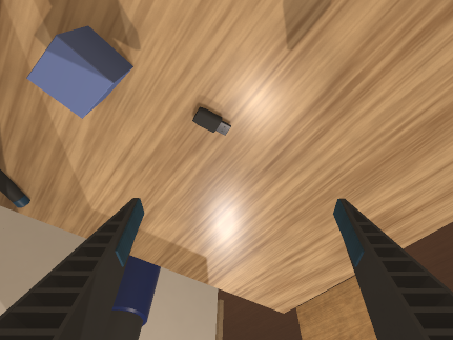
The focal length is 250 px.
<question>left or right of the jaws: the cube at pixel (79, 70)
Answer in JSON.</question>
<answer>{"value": "left"}</answer>
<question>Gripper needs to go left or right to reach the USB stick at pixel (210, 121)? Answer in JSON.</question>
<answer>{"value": "left"}</answer>
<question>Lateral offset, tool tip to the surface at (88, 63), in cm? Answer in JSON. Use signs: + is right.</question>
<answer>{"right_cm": -10.8}</answer>
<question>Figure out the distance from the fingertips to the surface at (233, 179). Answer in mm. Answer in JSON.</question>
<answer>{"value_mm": 160}</answer>
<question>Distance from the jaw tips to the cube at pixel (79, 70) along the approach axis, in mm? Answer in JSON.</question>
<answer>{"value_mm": 83}</answer>
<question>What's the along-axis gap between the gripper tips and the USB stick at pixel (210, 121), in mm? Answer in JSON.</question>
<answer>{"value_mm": 119}</answer>
